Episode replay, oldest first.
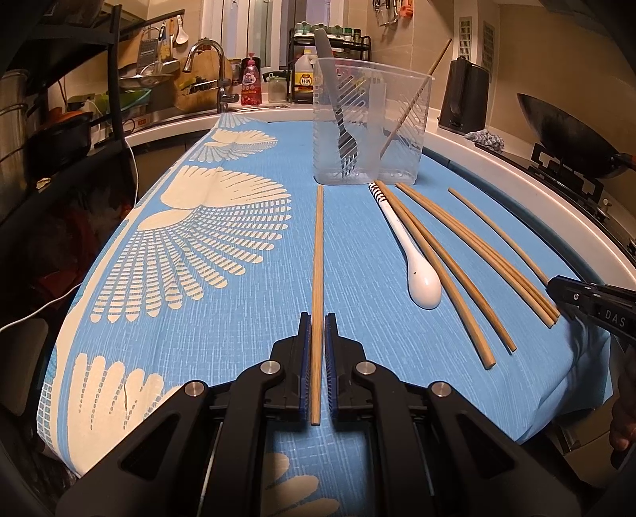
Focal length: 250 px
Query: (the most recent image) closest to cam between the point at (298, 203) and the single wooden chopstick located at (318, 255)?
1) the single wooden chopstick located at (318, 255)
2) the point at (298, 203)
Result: 1
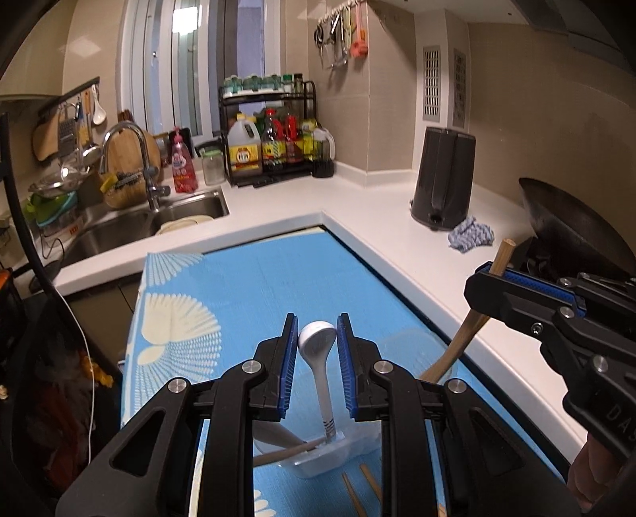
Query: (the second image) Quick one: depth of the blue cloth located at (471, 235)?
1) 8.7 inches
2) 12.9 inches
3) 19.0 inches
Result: 3
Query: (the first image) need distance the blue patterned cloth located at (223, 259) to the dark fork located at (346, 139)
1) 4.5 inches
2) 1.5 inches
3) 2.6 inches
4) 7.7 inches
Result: 4
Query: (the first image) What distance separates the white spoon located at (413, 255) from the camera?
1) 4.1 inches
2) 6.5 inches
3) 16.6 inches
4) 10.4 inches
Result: 2
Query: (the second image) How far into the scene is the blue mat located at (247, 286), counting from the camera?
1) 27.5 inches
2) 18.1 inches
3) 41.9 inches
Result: 2
